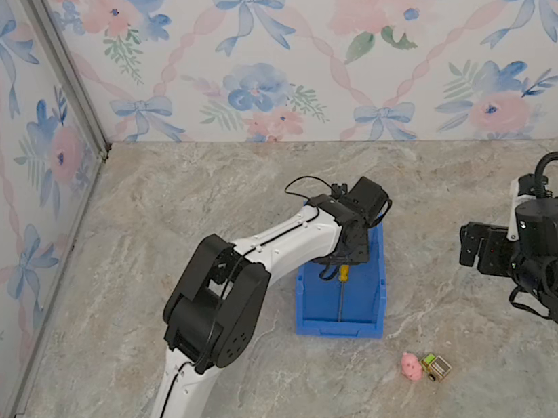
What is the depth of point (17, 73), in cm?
92.6
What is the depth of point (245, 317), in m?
0.553
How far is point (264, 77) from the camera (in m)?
1.118
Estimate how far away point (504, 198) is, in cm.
112.9
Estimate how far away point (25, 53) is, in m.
0.958
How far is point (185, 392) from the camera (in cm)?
59.2
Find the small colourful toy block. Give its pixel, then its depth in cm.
(435, 368), 85.2 cm
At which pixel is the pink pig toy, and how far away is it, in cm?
(410, 366), 86.1 cm
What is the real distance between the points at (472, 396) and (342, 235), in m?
0.390
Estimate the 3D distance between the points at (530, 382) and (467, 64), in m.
0.646
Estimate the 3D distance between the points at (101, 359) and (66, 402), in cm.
8.4
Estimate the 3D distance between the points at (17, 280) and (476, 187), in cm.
95.3
